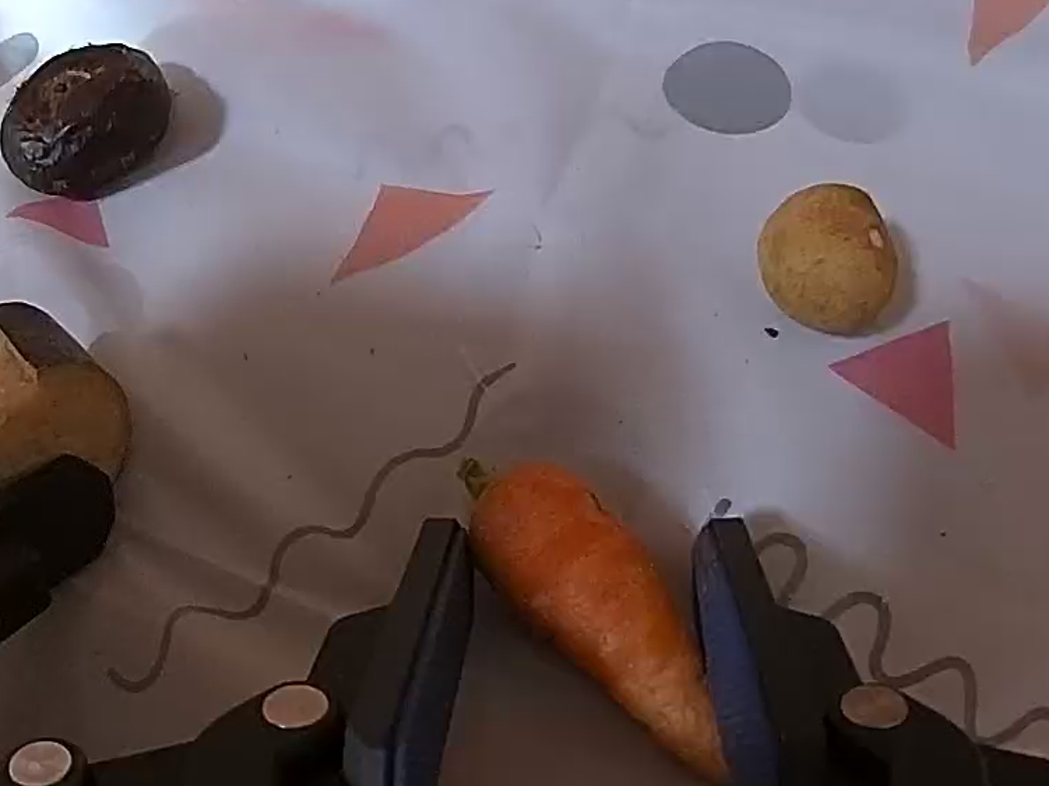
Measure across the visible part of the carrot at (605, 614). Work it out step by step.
True size ≈ 1.8 cm
Endpoints: (565, 657), (656, 563)
Apparent size = √((656 - 565)² + (657 - 563)²) = 131 px
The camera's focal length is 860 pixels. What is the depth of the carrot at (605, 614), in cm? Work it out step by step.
Distance from the camera = focal length × true size / apparent size = 860 × 1.8 / 131 = 11.8 cm
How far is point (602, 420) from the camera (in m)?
0.14
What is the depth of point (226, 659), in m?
0.11
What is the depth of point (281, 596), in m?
0.12
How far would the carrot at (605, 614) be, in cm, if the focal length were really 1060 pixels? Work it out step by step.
Distance from the camera = focal length × true size / apparent size = 1060 × 1.8 / 131 = 14.6 cm
